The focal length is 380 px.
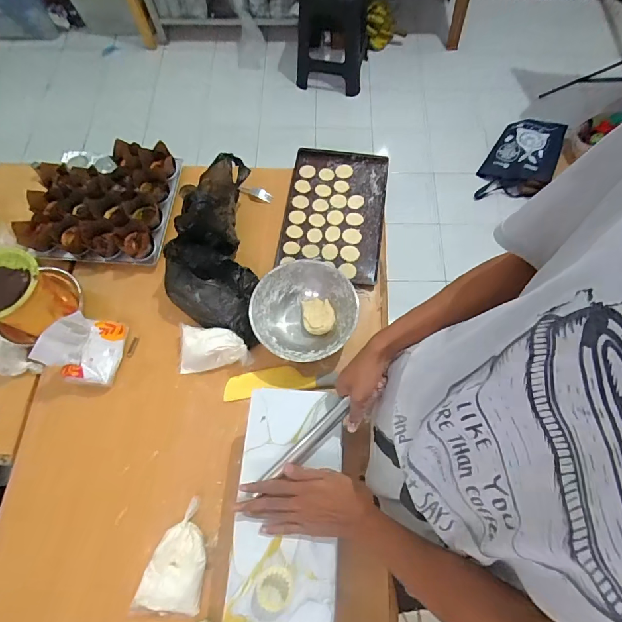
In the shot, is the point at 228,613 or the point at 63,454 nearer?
the point at 228,613

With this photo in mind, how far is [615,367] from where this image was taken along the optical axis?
21.3 cm

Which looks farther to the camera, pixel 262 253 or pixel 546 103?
pixel 546 103

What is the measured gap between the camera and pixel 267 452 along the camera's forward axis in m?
0.624

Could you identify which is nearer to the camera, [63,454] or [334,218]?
[63,454]

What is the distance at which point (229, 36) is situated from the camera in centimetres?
205.5

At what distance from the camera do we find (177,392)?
0.800 meters

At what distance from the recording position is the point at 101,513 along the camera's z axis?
0.741m

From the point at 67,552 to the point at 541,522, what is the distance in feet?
2.677

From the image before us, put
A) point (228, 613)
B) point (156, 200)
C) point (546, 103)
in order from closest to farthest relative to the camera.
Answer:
1. point (228, 613)
2. point (156, 200)
3. point (546, 103)

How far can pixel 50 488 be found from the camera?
0.759 metres

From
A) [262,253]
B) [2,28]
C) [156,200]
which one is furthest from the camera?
[2,28]

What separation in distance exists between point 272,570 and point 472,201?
1.832 metres

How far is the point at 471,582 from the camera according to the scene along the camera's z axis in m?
0.406

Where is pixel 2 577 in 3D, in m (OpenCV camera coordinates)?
(-0.542, 0.468, 0.701)

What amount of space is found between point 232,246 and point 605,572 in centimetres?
80.4

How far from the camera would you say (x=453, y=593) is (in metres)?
0.406

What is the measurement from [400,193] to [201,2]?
4.302 ft

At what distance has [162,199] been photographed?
2.945 feet

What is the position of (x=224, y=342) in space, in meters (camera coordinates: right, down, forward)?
(-0.172, 0.064, 0.777)

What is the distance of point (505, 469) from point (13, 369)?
91.8 cm

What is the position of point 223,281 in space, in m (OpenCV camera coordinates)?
(-0.182, -0.062, 0.807)

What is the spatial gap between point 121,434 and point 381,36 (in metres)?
2.663
